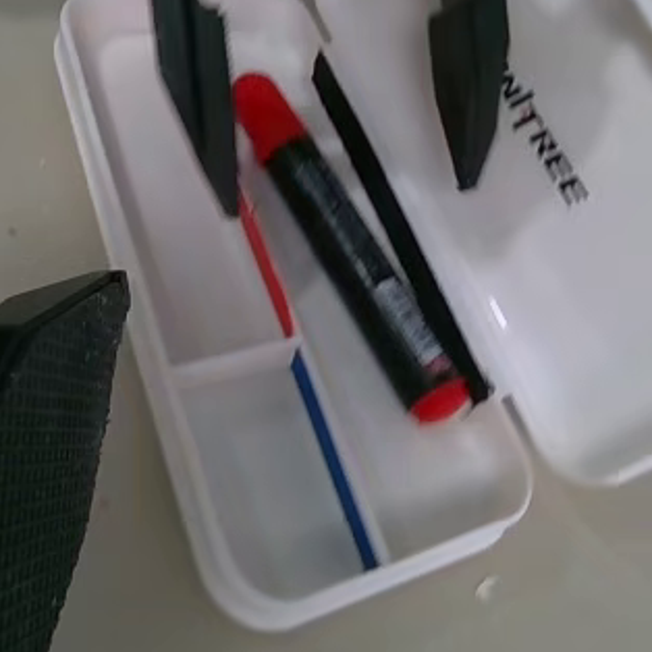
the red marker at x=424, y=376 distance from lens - 22.1 centimeters
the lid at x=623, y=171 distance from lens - 20.7 centimeters
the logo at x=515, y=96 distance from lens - 23.2 centimeters
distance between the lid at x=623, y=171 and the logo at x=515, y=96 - 4.0 centimeters
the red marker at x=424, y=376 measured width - 1.6 centimeters
